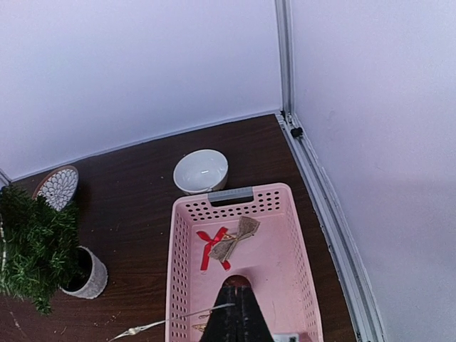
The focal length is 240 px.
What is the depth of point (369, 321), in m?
0.325
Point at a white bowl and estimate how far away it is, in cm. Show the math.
Location: (201, 171)
Edges: (173, 176), (227, 167)
Size in pixels = √((227 − 173)² + (176 − 167)²) = 55 px
Real size ≈ 11.7 cm
Distance from the camera = focal length × real size / size in pixels = 240 × 11.7 / 55 = 51.1 cm
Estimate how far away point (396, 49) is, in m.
0.205
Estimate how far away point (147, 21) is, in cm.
48.4
